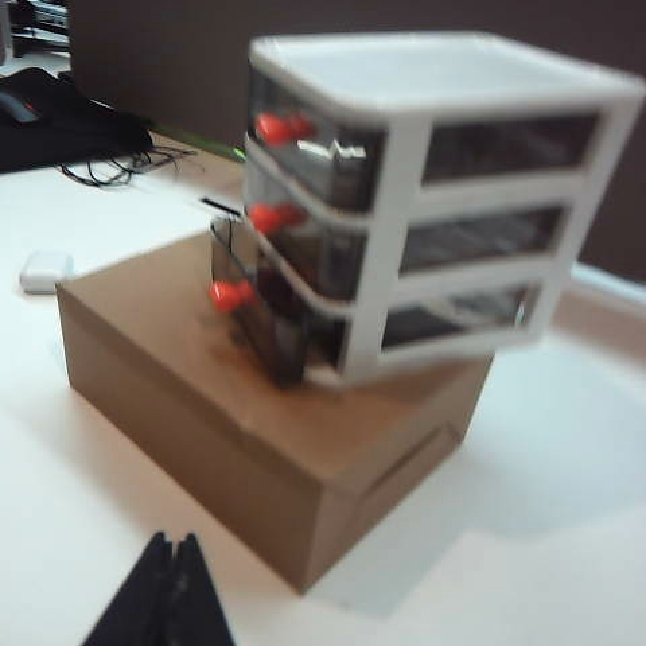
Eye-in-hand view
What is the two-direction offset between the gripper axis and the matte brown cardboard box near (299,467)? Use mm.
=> 37 mm to the right, 131 mm down
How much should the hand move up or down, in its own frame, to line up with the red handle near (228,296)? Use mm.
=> 94 mm down
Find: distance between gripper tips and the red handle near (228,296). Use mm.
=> 269 mm
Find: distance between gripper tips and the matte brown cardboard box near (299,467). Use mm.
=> 203 mm
